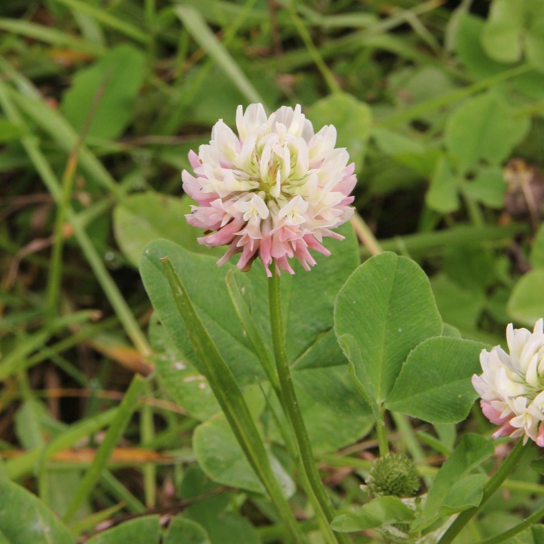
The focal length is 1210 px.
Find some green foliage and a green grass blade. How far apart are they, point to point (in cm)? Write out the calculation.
Green foliage: pixel (383, 319), depth ≈ 18.3 cm
Green grass blade: pixel (107, 445), depth ≈ 21.4 cm
Offset across the image ≈ 5.2 cm
Depth offset = 21.4 − 18.3 = 3.1 cm
Distance = √(offset across the image² + depth offset²) = √(5.2² + 3.1²) = 6.1 cm
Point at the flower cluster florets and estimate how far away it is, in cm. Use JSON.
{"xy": [271, 188], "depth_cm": 16.2}
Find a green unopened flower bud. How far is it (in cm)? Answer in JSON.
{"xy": [394, 476], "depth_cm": 17.4}
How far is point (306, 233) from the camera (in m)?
0.163
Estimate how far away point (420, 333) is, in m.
0.182
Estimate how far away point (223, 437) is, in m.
0.207
